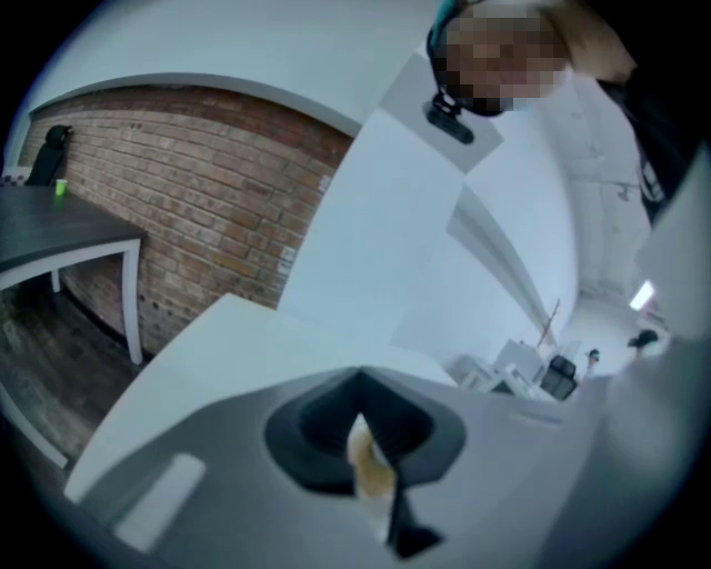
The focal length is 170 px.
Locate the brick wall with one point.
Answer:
(188,211)

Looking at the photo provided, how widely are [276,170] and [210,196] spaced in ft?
0.900

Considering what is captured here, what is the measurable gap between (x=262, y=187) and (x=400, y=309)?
0.680m

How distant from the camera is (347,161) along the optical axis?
408 mm

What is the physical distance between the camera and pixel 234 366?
0.230m

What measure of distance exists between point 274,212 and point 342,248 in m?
0.326

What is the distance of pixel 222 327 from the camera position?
290 mm

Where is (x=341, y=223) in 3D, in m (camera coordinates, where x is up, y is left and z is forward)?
(0.173, 0.043, 0.454)

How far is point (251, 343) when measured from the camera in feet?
0.981

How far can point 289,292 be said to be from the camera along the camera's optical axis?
0.470 m

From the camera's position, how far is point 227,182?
479mm

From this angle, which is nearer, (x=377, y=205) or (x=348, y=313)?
(x=377, y=205)

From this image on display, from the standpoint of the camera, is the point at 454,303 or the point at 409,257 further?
the point at 454,303

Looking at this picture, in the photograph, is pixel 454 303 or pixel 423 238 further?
pixel 454 303

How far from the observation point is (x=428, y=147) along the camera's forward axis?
0.445 meters

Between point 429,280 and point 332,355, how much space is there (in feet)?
2.057

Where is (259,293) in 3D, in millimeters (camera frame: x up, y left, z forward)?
(-35, 401, 634)

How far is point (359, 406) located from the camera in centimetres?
9.8
